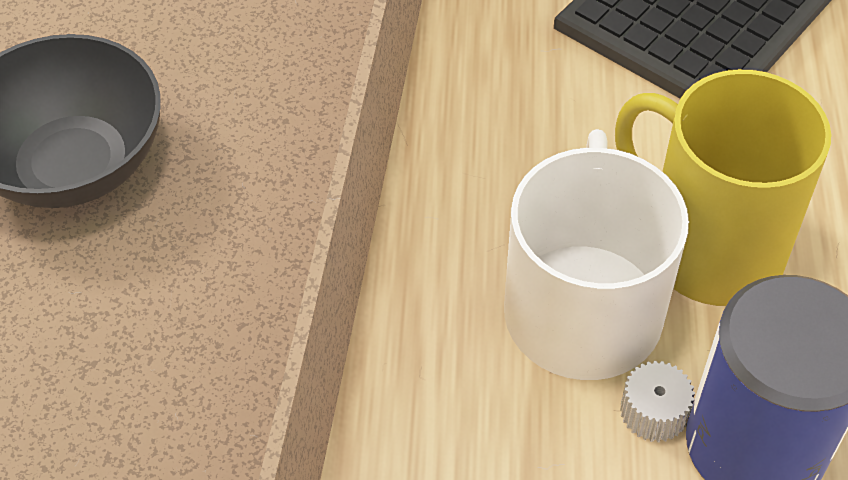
1. how far is it pixel <321, 196> to the bowl at <73, 119>
A rough figure will do. Don't use digits.
seventeen centimetres
2. Does the gap between the lens and the gear at <657, 401> exceed 30 centimetres?
yes
3. Depth estimate for pixel <623, 319>, please. A rough figure will do. Don't use digits.
sixty-nine centimetres
4. At what distance from the camera does the bowl at <73, 119> appear? A rough figure will do. Don't use digits.
eighty-four centimetres
5. How far away does the mug at <743, 146> sit from the point where this was shot? A rough figure will do. Don't use digits.
seventy-seven centimetres
6. How much distance separates the camera from pixel <321, 196>? A rough figure will do. Don't use digits.
eighty-one centimetres
7. Compute the depth of pixel <143, 126> in camera coordinates. A rough figure will do. Don't use digits.
eighty-one centimetres
8. How far is pixel <696, 381> from where the picture was taken? A rough figure will do. Don't use digits.
seventy-three centimetres
